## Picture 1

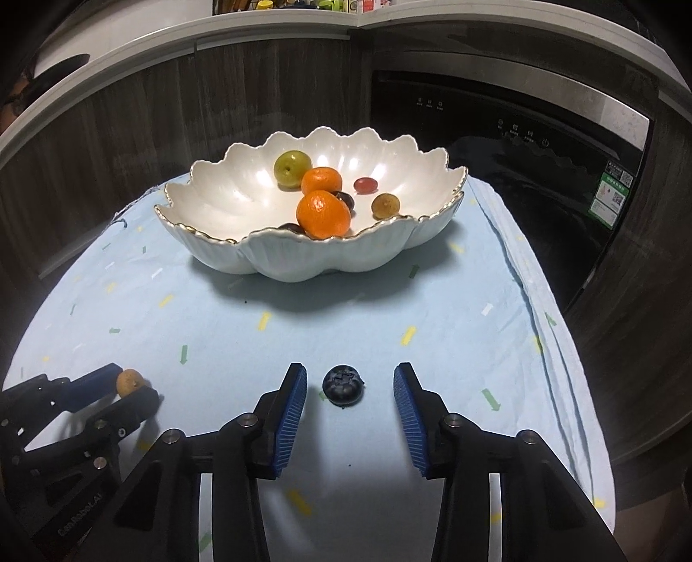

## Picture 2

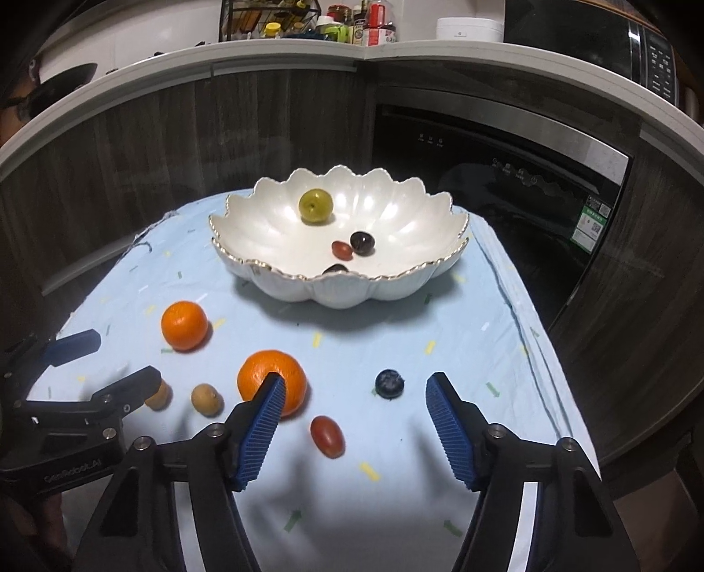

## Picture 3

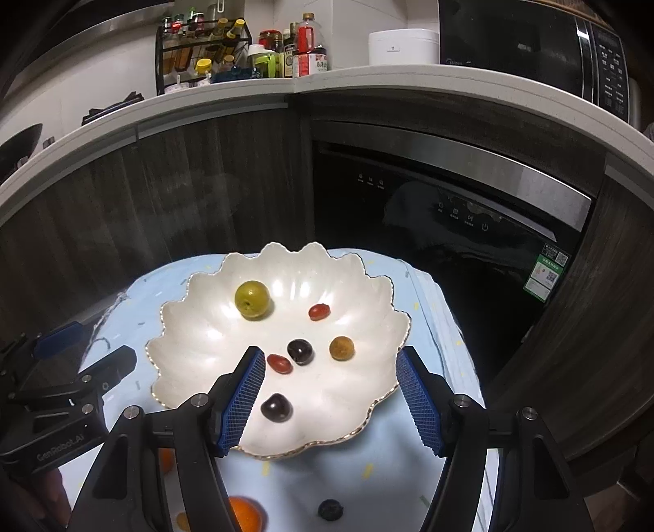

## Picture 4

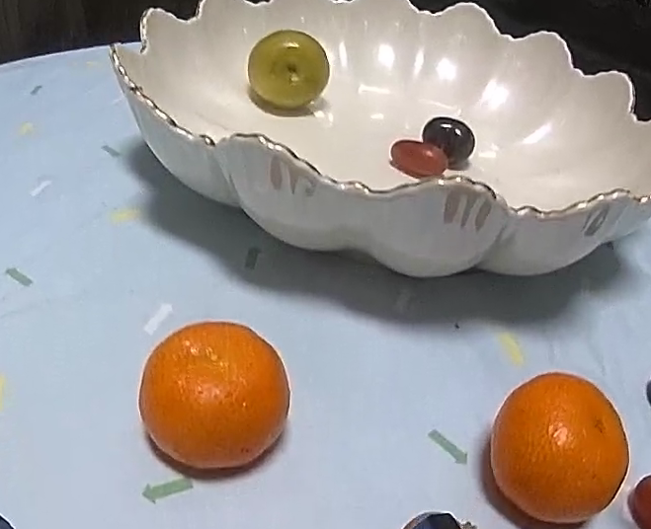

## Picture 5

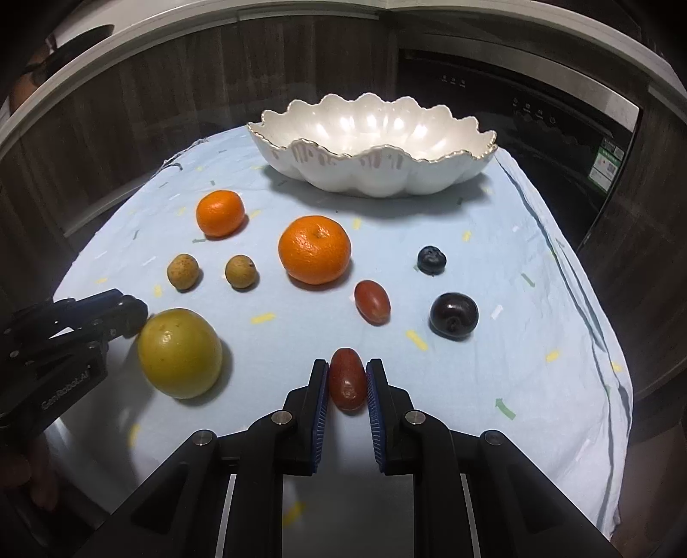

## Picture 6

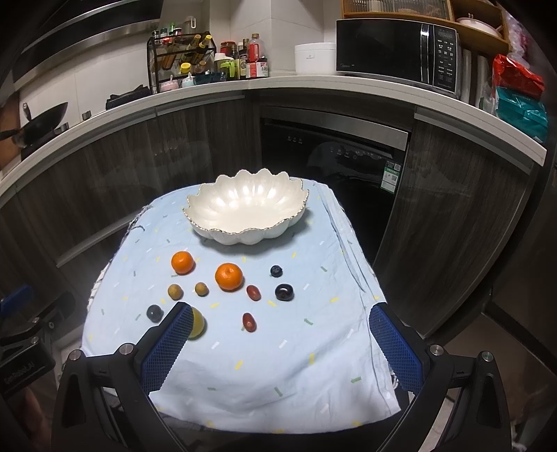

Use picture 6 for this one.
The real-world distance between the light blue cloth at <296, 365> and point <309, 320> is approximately 7.5 centimeters.
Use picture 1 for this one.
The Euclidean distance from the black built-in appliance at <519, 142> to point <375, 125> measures 38.7 centimeters.
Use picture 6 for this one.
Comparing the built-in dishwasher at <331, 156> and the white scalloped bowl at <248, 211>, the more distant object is the built-in dishwasher.
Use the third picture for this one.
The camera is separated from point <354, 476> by 18.0 centimeters.
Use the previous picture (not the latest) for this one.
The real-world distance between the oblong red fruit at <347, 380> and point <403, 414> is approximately 3.9 centimeters.
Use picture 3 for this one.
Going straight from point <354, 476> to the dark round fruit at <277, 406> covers 10.0 centimeters.
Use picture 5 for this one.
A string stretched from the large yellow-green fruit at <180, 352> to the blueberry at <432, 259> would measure 16.3 centimeters.
